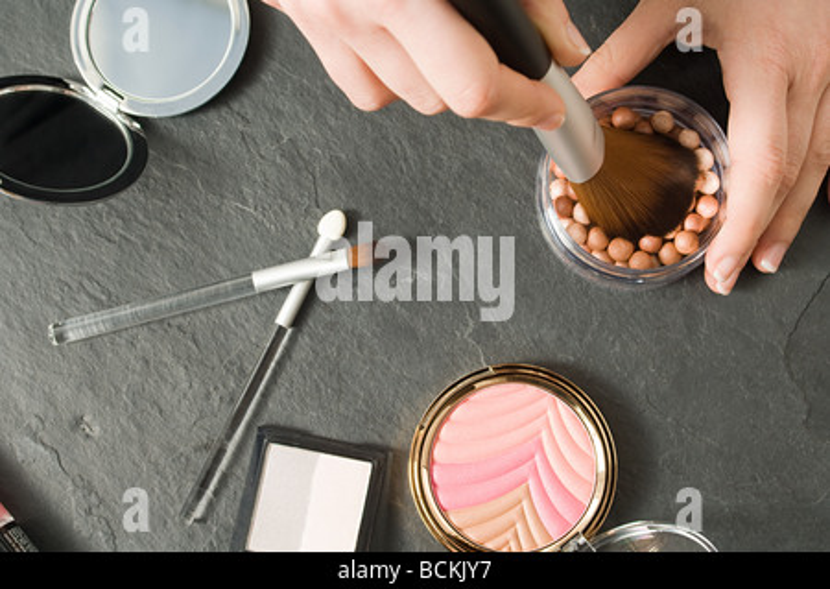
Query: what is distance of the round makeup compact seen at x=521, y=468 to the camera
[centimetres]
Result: 46.1
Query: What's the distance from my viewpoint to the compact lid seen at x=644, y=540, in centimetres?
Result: 44.2
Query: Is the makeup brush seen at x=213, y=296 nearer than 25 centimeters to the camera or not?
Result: No.
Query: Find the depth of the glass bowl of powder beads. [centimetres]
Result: 45.2
